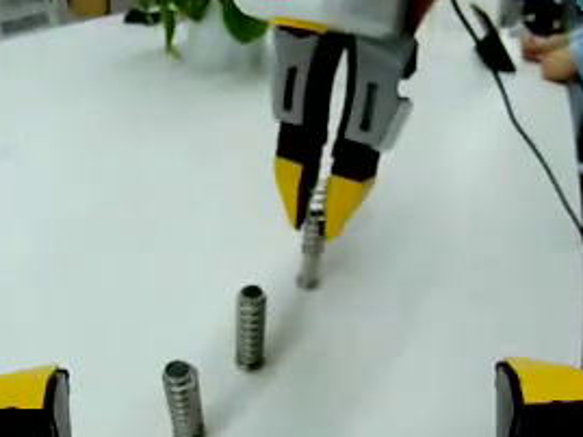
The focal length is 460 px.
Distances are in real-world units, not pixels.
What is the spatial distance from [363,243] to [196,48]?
1.688ft

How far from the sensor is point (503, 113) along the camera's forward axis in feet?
2.190

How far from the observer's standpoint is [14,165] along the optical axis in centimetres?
42.3

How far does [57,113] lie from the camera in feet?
1.781

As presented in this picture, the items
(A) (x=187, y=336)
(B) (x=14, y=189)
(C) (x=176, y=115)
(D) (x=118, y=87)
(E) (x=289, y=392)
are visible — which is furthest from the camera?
(D) (x=118, y=87)

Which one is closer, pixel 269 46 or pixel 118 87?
pixel 118 87

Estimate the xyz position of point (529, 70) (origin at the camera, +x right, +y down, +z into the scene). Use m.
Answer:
(0.580, -0.340, 0.960)

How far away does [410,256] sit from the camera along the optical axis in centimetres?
35.8

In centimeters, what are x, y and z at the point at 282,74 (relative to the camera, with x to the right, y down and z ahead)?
(-0.5, -8.5, 26.3)

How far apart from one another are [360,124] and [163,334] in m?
0.174

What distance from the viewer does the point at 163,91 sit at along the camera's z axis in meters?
0.631

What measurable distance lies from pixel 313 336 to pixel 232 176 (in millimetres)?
207

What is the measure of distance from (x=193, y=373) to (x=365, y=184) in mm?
141

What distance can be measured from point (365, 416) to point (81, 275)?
8.42 inches

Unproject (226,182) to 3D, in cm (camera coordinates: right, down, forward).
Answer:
(-6.1, -3.3, 43.1)

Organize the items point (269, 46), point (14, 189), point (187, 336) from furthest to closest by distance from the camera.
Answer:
point (269, 46) → point (14, 189) → point (187, 336)

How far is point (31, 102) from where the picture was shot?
0.566 metres

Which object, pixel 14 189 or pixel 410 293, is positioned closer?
pixel 410 293

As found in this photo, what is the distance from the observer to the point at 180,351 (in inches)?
10.41

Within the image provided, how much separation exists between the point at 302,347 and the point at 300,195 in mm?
94

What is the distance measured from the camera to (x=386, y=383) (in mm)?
256

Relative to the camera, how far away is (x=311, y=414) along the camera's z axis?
0.236 meters

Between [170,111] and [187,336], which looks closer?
[187,336]
